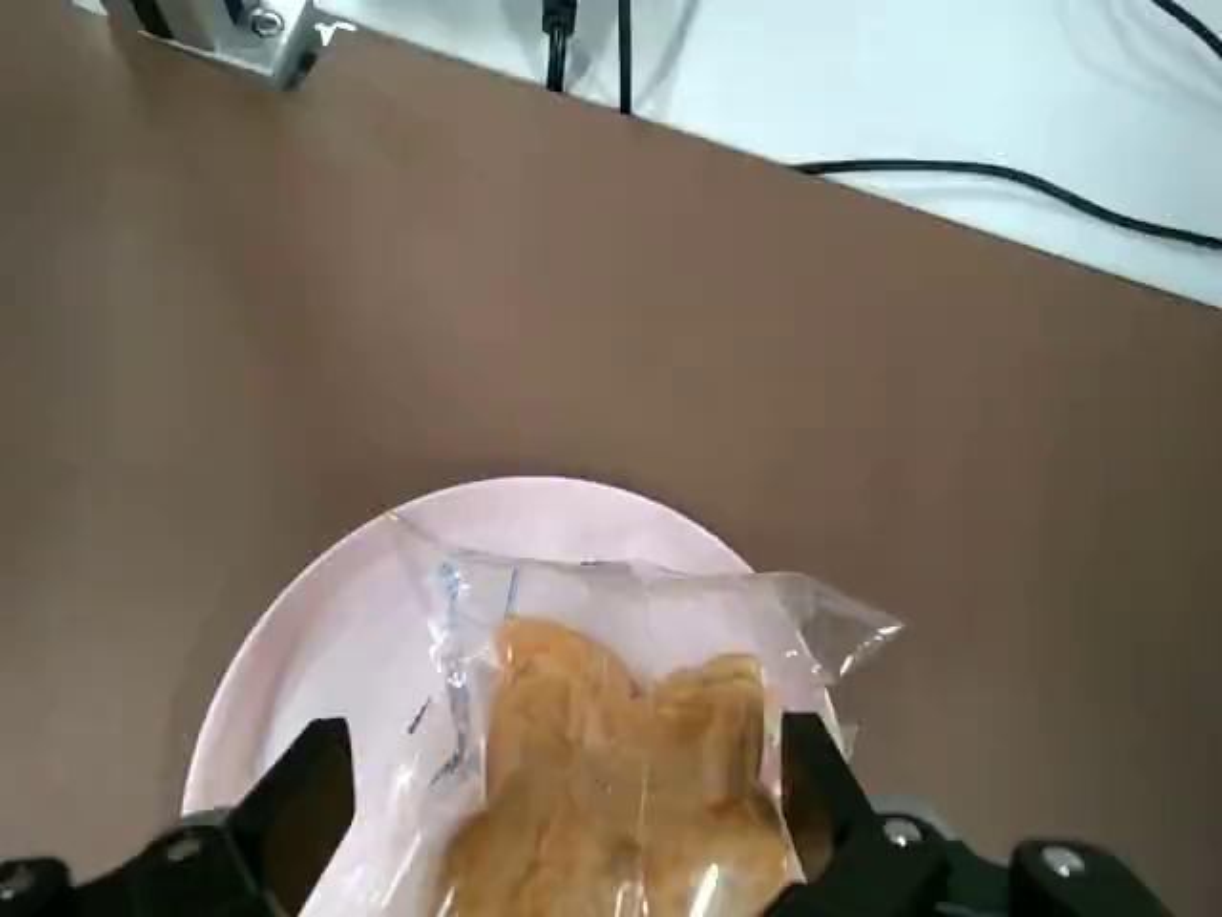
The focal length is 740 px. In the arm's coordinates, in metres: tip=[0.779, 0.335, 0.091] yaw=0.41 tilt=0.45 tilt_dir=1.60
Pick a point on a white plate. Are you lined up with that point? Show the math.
White plate: pixel (337, 648)
Spot straight below the gripper: (557, 715)
Gap right in the image ≈ -0.063 m
Gap up in the image ≈ 0.018 m
Image right, in the arm's axes = (cos(yaw), sin(yaw)) = (cos(0.41), sin(0.41)) = (0.917, 0.399)
Image up, in the arm's axes = (-sin(yaw), cos(yaw)) = (-0.399, 0.917)
Move = gap right · image right + gap up · image up = -0.063 · (0.917, 0.399) + 0.018 · (-0.399, 0.917) = (-0.065, -0.009) m
Goal = tip + move = (0.779, 0.335) + (-0.065, -0.009) = (0.714, 0.326) m
Length of the move = √((-0.065)² + (-0.009)²) = 0.066 m
Lined up (within 0.02 m)? 0.066 ≥ 0.02, so no
